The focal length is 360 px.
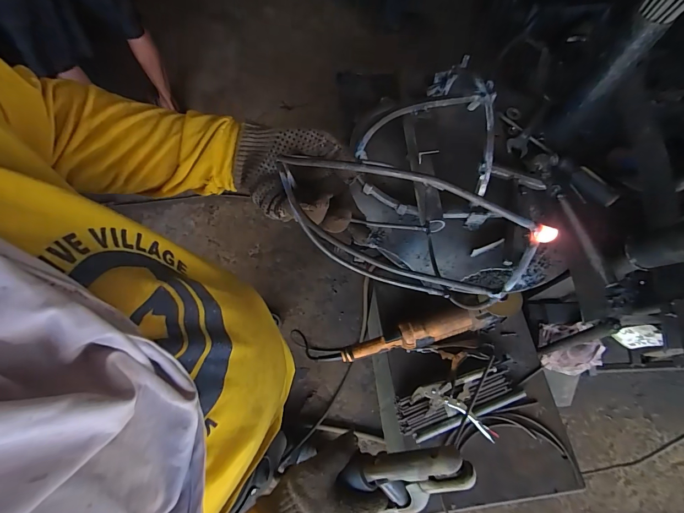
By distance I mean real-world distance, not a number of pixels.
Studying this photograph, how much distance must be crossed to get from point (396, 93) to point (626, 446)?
130.9 centimetres

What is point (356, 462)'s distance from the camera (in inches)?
15.50

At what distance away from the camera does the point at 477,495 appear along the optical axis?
66.9 cm

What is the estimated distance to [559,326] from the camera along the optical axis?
1032mm

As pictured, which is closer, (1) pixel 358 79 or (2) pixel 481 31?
(1) pixel 358 79

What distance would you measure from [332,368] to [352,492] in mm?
890

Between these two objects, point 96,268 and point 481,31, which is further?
point 481,31

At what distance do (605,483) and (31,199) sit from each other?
1.524 m

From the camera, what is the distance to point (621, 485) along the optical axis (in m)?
1.107

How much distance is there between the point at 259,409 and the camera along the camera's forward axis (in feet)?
1.104

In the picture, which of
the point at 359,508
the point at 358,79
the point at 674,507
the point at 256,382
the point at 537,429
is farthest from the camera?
the point at 674,507

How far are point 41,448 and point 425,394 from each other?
2.135 feet

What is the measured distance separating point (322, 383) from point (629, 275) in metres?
0.942

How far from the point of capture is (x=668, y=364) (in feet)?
3.406

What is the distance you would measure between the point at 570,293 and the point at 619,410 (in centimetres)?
50.0

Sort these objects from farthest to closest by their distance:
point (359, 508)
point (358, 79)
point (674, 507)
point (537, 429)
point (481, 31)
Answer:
point (481, 31) → point (674, 507) → point (537, 429) → point (358, 79) → point (359, 508)

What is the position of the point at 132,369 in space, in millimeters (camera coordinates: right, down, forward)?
(-123, 66, 213)

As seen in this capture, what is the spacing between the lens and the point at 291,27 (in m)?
2.218

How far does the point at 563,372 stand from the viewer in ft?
3.526

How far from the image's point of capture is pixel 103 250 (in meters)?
0.234

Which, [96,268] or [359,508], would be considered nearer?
[96,268]

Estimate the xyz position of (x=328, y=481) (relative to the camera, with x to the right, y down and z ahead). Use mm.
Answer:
(-14, 233, 375)

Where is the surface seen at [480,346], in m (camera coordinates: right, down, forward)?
(0.296, 0.193, 0.775)
